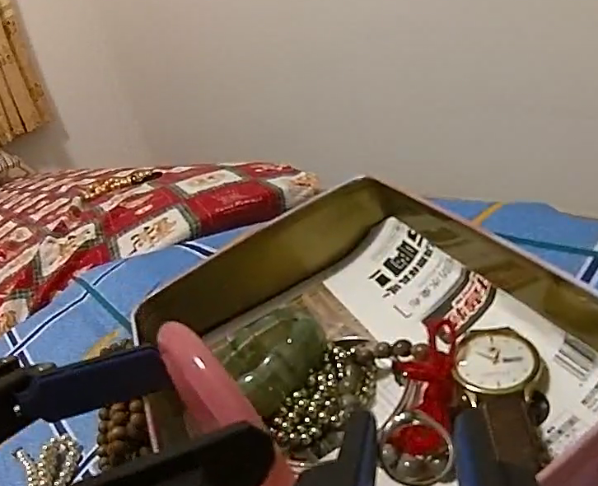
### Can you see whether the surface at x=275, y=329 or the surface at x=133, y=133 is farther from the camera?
surface at x=133, y=133

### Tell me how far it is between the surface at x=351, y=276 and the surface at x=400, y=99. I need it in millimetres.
1175

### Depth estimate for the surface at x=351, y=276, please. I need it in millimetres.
270

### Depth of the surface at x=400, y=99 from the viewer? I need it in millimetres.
1341

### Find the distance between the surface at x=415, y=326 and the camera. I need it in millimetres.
220

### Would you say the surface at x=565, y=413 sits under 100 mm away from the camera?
no

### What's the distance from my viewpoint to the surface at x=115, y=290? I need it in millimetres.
354

